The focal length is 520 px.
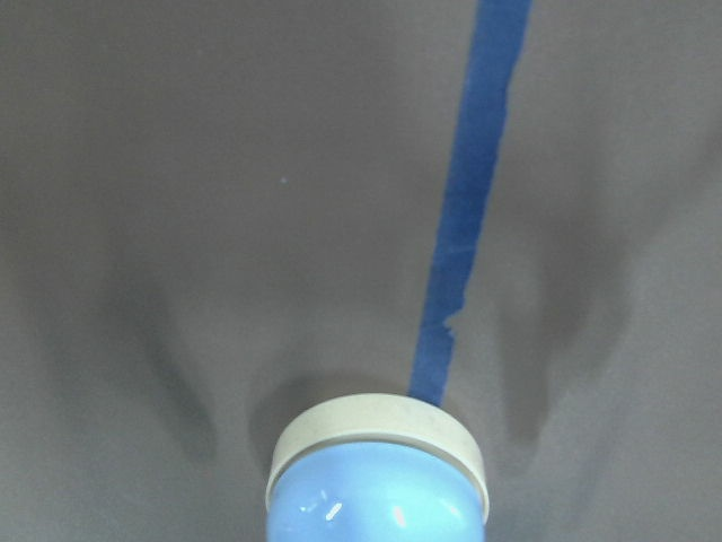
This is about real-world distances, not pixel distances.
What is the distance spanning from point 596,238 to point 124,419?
14.0 cm

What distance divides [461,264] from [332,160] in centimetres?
4.0

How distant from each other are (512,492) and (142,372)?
0.118 meters

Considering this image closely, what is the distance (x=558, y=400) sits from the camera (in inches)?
5.73

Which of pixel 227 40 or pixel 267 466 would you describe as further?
pixel 267 466

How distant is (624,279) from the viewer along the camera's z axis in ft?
0.412

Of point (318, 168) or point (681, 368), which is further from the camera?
point (681, 368)

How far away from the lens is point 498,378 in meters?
0.142

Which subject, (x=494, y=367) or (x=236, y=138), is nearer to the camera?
(x=236, y=138)

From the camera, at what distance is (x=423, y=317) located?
0.439 ft

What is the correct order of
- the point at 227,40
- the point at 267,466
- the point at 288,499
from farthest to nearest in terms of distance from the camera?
the point at 267,466 > the point at 288,499 > the point at 227,40

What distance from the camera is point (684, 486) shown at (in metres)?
0.160

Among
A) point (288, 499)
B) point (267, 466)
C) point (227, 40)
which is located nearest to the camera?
point (227, 40)

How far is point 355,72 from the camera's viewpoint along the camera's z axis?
0.105 m

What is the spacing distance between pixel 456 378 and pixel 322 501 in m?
0.047

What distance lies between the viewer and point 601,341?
13.5 cm

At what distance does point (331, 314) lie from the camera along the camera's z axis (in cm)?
13.4

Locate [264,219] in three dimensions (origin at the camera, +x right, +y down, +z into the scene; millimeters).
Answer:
(-22, -12, 122)

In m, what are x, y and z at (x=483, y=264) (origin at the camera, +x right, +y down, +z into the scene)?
(0.029, -0.002, 0.125)

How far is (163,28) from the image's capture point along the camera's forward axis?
0.335 feet

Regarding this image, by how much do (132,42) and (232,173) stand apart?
0.032m

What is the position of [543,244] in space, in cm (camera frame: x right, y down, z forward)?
(4.2, -0.7, 12.2)

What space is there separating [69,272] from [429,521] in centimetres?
10.7
